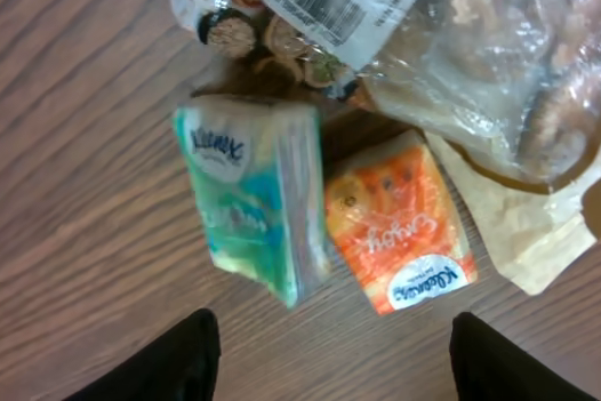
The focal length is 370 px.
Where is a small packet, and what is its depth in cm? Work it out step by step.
Pixel: (393, 222)
Edges: (363, 152), (425, 298)
Apparent size = √((425 − 363)² + (298 − 152)²) = 159 px
Actual size ≈ 7.4 cm
Distance from the camera = focal length × actual size ÷ apparent size = 370 × 7.4 ÷ 159 = 17.2 cm
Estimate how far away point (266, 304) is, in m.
0.202
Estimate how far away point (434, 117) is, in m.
0.142
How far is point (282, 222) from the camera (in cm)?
12.7
